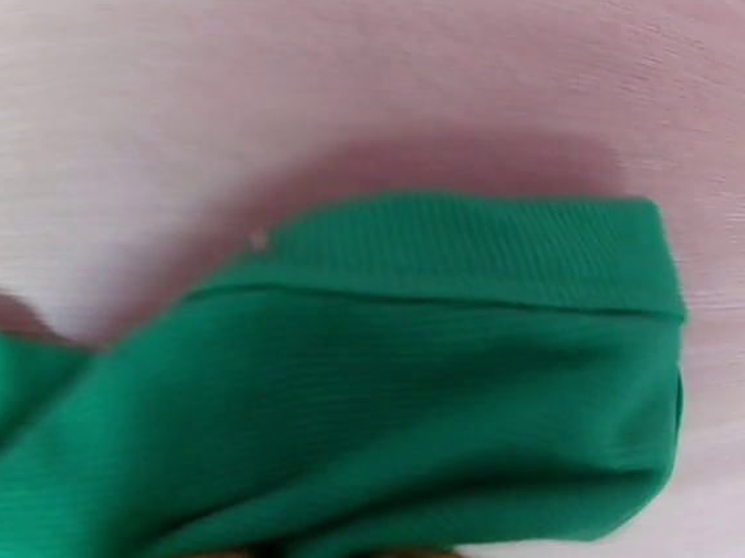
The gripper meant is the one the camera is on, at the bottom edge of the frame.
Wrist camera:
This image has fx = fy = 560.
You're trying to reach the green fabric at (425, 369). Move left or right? Right.
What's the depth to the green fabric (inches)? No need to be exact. 3 inches.
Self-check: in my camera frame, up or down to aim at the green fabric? Up.
